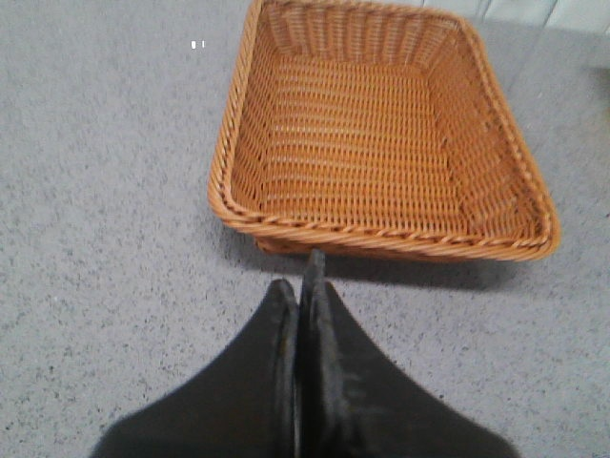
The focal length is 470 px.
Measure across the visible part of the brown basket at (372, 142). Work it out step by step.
Physical size ≈ 24.2 cm
Edges: (222, 122), (522, 138)
Size in the image = √((522 - 222)² + (138 - 122)²) = 300 px
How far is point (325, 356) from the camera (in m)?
0.079
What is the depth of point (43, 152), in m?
0.408
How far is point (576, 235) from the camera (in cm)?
41.1
